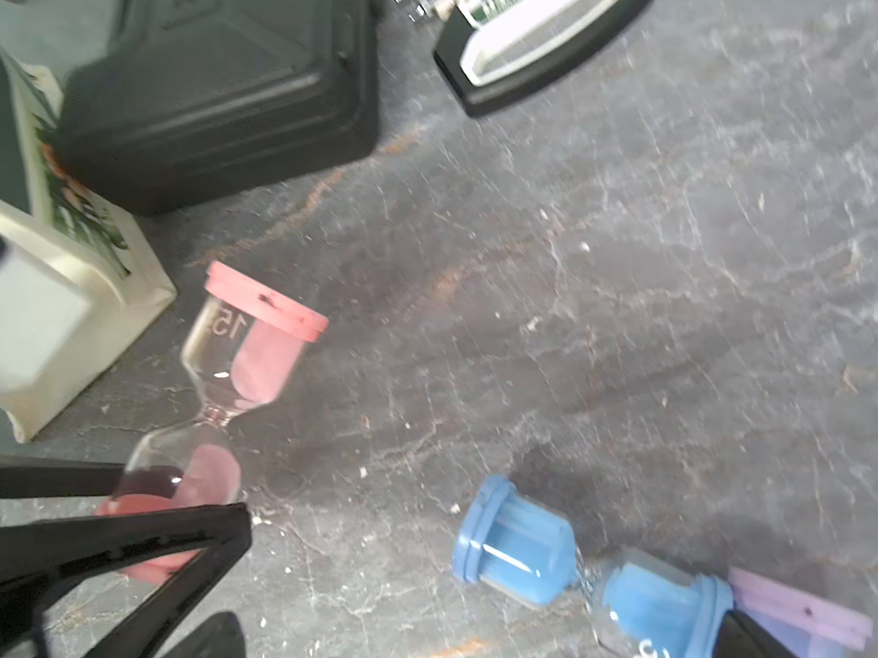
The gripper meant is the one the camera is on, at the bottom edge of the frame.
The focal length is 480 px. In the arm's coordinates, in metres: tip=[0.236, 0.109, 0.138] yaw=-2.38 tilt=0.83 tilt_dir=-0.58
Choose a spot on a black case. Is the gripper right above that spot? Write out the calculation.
Black case: pixel (226, 98)
Where the gripper would land: (550, 605)
Error right in the picture ≈ -0.160 m
Error up in the picture ≈ 0.235 m
Picture right, in the arm's axes = (cos(yaw), sin(yaw)) = (cos(-2.38), sin(-2.38)) = (-0.724, -0.690)
Picture up, in the arm's axes = (-sin(yaw), cos(yaw)) = (0.690, -0.724)
Move = error right × picture right + error up × picture up = -0.160 × (-0.724, -0.690) + 0.235 × (0.690, -0.724) = (0.278, -0.060) m
Goal = tip + move = (0.236, 0.109) + (0.278, -0.060) = (0.514, 0.049) m
Length of the move = √(0.278² + (-0.060)²) = 0.284 m
Lined up (within 0.02 m)? 0.284 ≥ 0.02, so no
